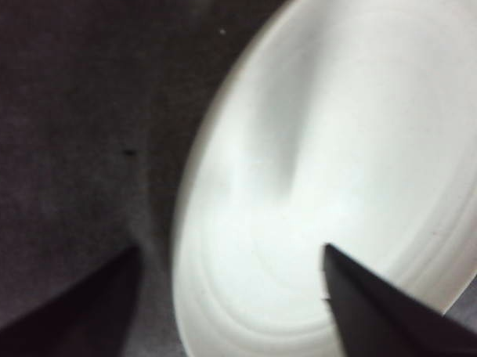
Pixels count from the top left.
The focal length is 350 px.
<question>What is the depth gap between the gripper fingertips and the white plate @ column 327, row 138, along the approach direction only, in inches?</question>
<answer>about 1.2 in</answer>
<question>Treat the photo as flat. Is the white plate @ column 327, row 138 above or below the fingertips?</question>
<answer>above</answer>
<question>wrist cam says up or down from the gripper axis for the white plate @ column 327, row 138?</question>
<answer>up</answer>
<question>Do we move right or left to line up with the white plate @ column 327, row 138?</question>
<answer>right</answer>
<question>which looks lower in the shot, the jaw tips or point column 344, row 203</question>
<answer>the jaw tips</answer>
